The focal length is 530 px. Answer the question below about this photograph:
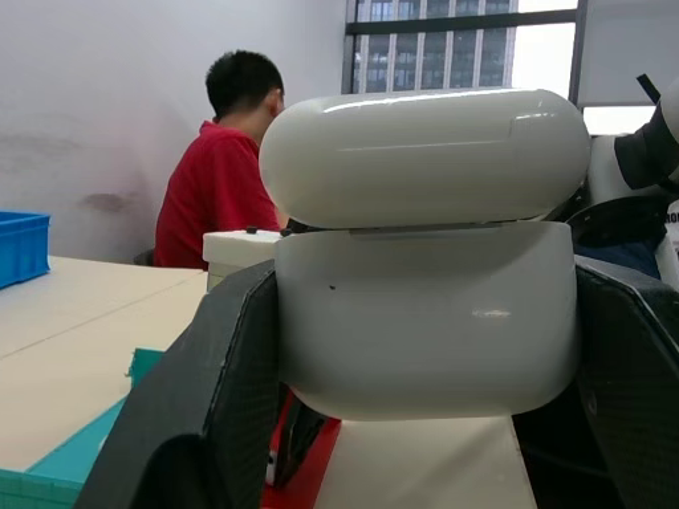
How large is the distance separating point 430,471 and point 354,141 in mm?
284

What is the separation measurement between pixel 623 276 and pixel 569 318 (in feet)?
0.04

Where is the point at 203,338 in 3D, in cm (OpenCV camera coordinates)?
(-1.9, 1.1, 7.3)

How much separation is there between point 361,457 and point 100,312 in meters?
0.40

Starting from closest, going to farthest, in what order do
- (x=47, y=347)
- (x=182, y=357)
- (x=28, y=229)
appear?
(x=182, y=357) → (x=47, y=347) → (x=28, y=229)

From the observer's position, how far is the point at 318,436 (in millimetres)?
333

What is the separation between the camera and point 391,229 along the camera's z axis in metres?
0.08

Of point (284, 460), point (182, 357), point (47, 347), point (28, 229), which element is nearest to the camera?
point (182, 357)

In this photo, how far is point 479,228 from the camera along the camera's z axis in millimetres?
83

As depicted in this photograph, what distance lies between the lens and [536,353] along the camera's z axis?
0.254ft

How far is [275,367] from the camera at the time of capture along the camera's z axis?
0.09 meters

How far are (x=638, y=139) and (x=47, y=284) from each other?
0.71 metres

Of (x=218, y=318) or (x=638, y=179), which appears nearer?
(x=218, y=318)

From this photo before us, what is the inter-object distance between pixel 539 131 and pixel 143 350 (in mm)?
356

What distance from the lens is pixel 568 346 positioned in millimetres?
80

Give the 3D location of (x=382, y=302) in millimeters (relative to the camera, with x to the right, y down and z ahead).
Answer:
(7, 8, 85)

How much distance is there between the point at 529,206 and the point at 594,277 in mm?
17

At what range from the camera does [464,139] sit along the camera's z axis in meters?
0.07

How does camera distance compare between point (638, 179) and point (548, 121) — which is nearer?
point (548, 121)

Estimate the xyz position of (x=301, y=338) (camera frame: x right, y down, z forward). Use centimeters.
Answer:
(-0.6, 1.4, 8.7)

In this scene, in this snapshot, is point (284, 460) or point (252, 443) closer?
point (252, 443)

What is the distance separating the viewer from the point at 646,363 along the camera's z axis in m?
0.07

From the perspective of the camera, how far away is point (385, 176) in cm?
7.5
